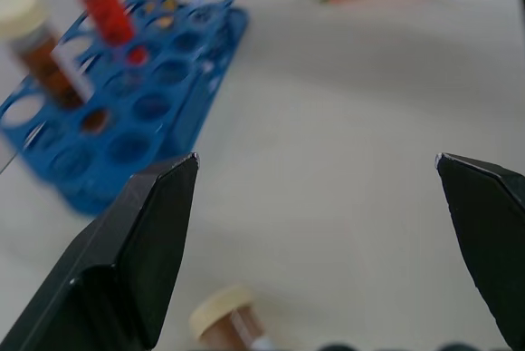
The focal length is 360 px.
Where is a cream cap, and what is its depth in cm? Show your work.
Pixel: (224, 301)
Edge pixels: (190, 326), (247, 288)
Size in pixels = sqrt((247 - 190)^2 + (326 - 288)^2) = 69 px
Physical size ≈ 3.6 cm
Depth = focal length * physical size / size in pixels = 360 * 3.6 / 69 = 18.8 cm
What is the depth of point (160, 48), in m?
0.282
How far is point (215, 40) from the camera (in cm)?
30.5
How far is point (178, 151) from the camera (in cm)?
26.0
